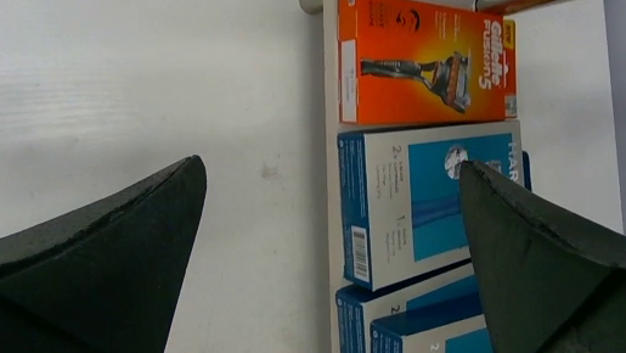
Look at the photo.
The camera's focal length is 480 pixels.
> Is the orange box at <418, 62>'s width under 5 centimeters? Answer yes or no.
No
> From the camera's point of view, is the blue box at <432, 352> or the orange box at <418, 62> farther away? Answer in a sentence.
Ranking the orange box at <418, 62> and the blue box at <432, 352> by depth, the farther comes out as the orange box.
